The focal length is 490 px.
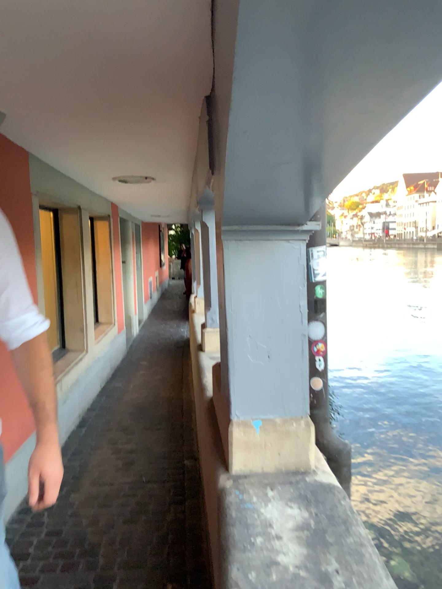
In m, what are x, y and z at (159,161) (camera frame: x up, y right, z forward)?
(0.94, -0.45, 3.61)

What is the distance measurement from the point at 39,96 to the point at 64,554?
2072 millimetres

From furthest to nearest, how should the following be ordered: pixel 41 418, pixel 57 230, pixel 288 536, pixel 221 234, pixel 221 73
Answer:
pixel 57 230 → pixel 221 234 → pixel 288 536 → pixel 41 418 → pixel 221 73

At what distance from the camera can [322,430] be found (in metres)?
2.06

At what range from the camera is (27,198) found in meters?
2.99

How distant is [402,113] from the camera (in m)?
0.78

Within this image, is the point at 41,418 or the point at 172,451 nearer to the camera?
the point at 41,418

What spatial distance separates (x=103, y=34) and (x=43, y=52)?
0.25 metres

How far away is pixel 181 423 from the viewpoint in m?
4.03

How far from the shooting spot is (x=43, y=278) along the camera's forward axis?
14.8 ft

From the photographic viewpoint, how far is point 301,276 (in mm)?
1732

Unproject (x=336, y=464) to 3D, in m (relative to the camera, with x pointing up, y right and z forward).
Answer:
(-0.71, 0.47, 1.97)

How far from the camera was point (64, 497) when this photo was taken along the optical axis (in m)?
2.89

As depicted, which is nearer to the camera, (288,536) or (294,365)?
(288,536)

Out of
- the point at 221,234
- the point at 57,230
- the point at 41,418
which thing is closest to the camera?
the point at 41,418

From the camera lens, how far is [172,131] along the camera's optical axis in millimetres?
2697

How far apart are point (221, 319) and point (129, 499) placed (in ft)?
5.47

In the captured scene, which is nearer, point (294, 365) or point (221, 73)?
point (221, 73)

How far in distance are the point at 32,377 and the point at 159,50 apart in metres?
1.01

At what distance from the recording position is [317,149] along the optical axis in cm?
93

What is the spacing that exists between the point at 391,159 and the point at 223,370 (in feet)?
3.32

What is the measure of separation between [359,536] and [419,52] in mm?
1241

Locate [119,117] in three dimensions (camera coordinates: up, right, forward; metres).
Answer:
(0.82, -0.48, 2.35)
